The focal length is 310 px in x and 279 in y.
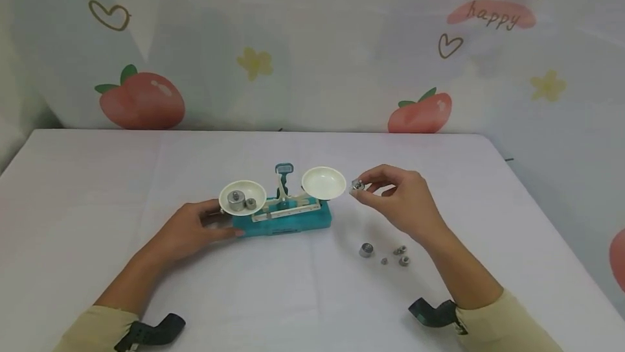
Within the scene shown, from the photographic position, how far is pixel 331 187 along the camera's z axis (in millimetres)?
479

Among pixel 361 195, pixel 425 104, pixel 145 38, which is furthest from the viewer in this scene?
pixel 425 104

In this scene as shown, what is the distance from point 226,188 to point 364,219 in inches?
9.69

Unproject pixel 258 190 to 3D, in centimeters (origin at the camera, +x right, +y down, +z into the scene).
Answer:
(-8.3, 2.5, 48.0)

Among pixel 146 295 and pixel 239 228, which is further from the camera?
pixel 239 228

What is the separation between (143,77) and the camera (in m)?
0.619

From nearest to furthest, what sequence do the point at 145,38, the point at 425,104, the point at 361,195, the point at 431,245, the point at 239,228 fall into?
the point at 431,245, the point at 361,195, the point at 239,228, the point at 145,38, the point at 425,104

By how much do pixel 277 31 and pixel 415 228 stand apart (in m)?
0.412

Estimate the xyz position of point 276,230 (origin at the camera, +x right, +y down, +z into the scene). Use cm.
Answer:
(-5.9, 9.9, 51.7)

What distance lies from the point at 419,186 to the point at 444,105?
402 millimetres

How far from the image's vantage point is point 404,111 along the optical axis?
699 mm

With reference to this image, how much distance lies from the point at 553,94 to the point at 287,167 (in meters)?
0.585

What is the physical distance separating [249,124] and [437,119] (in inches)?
17.55

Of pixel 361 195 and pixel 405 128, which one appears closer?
pixel 361 195

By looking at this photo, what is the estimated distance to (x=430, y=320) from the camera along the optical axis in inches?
15.80

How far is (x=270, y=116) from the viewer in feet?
2.236

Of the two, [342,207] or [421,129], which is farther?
[421,129]

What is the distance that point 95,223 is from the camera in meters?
0.500

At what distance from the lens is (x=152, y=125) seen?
0.683 meters

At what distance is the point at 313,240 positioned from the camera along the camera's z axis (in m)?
0.522

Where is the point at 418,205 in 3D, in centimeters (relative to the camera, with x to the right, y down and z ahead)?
(13.6, 4.2, 39.7)

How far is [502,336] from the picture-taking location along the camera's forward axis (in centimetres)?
33.9

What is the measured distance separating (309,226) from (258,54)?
0.350 m
